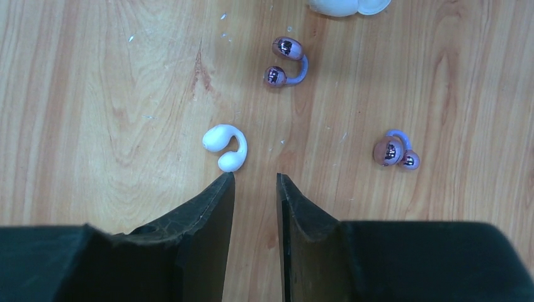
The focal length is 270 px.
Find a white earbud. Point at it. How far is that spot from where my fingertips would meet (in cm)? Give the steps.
Where the fingertips would meet: pixel (253, 182), depth ≈ 14.9 cm
White earbud: pixel (216, 139), depth ≈ 15.3 cm
Ahead = object depth - fingertip depth = 15.3 - 14.9 = 0.4 cm
Right of the fingertips ≈ -2.1 cm
Down from the fingertips ≈ -2.3 cm
Straight-line distance = sqrt(ahead^2 + right^2 + down^2) = sqrt(0.4^2 + (-2.1)^2 + (-2.3)^2) = 3.1 cm
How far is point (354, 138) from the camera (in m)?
0.175
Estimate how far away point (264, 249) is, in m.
0.172
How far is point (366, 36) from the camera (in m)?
0.171
